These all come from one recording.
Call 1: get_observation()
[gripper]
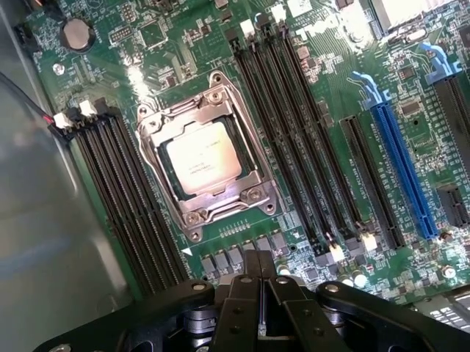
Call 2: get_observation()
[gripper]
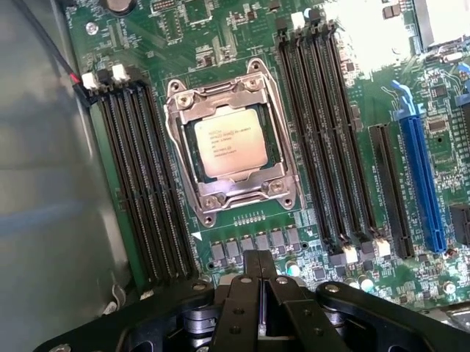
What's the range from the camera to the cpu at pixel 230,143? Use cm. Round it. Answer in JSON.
{"answer_cm": 19}
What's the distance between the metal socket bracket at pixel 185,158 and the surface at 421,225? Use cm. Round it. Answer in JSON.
{"answer_cm": 17}
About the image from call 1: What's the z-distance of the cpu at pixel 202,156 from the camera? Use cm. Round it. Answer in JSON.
{"answer_cm": 19}
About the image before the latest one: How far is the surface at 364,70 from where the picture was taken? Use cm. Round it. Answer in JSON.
{"answer_cm": 18}
